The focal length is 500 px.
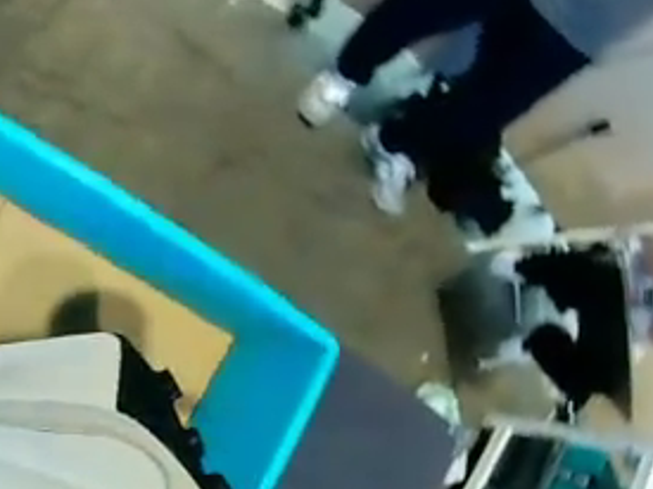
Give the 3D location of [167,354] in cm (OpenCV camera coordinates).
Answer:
(-12.1, 8.4, 36.3)

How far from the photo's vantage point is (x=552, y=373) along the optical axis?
4.715 feet

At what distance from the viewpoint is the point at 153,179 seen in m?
1.18

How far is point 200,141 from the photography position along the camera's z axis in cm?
125.6

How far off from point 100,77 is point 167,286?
1011 mm

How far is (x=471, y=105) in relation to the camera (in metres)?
1.16

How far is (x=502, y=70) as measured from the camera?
1.03 metres

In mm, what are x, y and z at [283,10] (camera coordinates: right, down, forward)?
(-99, -739, 1452)

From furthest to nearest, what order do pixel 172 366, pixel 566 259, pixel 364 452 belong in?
pixel 566 259
pixel 364 452
pixel 172 366

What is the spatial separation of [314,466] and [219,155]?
991mm

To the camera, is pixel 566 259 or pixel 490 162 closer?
pixel 566 259

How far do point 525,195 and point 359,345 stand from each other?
97.1 cm

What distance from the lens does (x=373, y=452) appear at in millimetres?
476

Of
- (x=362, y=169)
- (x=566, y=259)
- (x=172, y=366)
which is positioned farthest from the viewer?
(x=362, y=169)

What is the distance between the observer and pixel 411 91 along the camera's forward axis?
170.8 centimetres

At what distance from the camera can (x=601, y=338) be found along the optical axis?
1.09 metres

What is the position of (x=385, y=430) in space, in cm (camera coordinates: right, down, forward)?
(6.6, 18.7, 48.6)

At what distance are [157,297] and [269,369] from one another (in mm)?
109

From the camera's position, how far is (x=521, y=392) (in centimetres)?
193.0

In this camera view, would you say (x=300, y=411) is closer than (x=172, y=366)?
Yes

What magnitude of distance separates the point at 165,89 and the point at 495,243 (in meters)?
1.21

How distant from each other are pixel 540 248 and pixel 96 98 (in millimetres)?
1501

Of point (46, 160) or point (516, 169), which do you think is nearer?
point (46, 160)
